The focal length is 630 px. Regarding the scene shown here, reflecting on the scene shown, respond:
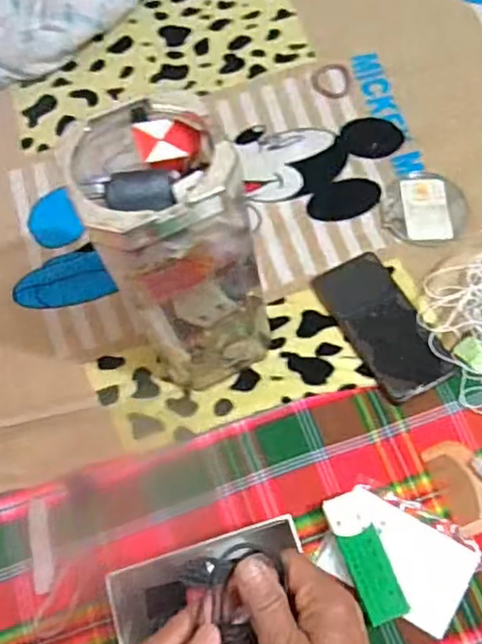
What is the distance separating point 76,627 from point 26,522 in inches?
4.21

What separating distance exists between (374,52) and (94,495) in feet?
2.013

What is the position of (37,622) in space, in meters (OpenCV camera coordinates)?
(-0.177, 0.262, 0.547)

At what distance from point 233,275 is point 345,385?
0.551 ft

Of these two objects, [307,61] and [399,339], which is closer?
[399,339]

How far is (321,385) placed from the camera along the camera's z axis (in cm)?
60.7

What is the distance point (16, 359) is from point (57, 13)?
1.388 feet

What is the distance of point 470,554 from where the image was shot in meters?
0.535

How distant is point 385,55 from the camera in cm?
79.2

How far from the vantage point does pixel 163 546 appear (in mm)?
558

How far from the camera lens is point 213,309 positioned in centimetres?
53.5

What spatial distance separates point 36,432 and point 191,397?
0.511 ft

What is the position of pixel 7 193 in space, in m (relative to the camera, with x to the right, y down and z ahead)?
(-0.264, -0.145, 0.744)

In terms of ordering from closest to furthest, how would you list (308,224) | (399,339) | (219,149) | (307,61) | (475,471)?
1. (219,149)
2. (475,471)
3. (399,339)
4. (308,224)
5. (307,61)

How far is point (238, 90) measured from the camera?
777mm

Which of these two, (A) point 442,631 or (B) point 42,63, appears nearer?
(A) point 442,631

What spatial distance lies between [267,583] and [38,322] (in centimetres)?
42.0

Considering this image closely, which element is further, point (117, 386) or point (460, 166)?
point (460, 166)

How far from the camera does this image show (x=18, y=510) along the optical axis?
593mm

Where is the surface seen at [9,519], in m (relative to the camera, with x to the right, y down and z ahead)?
(-0.215, 0.184, 0.591)

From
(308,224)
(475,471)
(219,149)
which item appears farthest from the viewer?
(308,224)

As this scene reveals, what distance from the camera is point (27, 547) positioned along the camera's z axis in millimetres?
577

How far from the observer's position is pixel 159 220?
0.426 metres
